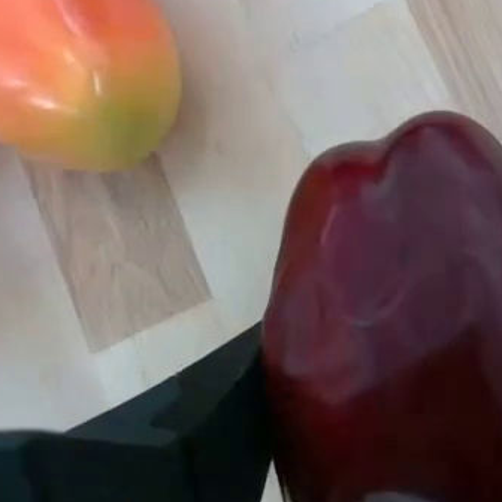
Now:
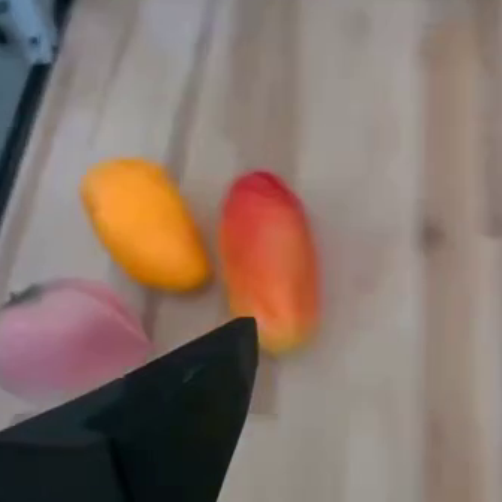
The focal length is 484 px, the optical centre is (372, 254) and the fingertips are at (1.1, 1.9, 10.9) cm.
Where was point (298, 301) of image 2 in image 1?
[96, 11]
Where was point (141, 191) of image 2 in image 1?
out of view
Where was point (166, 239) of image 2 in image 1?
out of view
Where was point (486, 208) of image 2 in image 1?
out of view
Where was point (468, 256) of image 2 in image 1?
out of view
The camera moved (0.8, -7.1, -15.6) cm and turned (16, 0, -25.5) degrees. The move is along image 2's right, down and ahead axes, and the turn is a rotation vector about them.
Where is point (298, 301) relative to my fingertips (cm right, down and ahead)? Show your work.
In image 1: (96, 11)
Lens distortion: small
Without the rotation = (96, 11) rotated by (-16, 0, 25.5) degrees = (217, 78)
Shift in y = 78 - 301 = -223 px
Pixels from centre = 78 - 254 = -176 px
Depth = (focal length * move down - pixels from centre * move ahead) / shift = (484 * (-7.1) - (-176) * (-15.6)) / (-223) = (-3436.4 - 2745.6) / (-223) = -6182 / (-223) = 27.7 cm
Right of the camera = (x - centre x) * depth / focal length = (298 - 372) * 27.7 / 484 = -4.2 cm
Down from the camera = (y - centre y) * depth / focal length = (301 - 254) * 27.7 / 484 = 2.7 cm
Offset = (right, down, depth) - fingertips = (-4.2, 2.7, 27.7) - (1.1, 1.9, 10.9) = (-5.3, 0.8, 16.8) cm
If I closed now, would that point be between the fingertips? no
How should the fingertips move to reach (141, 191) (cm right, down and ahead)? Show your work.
In image 1: out of view, so can't triangulate
Depth: about 31.3 cm
Right of the camera: about -15.1 cm
Down from the camera: about -4.1 cm
Offset = (right, down, depth) - fingertips = (-15.1, -4.1, 31.3) - (1.1, 1.9, 10.9) = (-16.2, -6.0, 20.4) cm
If I closed now, would that point be between the fingertips? no
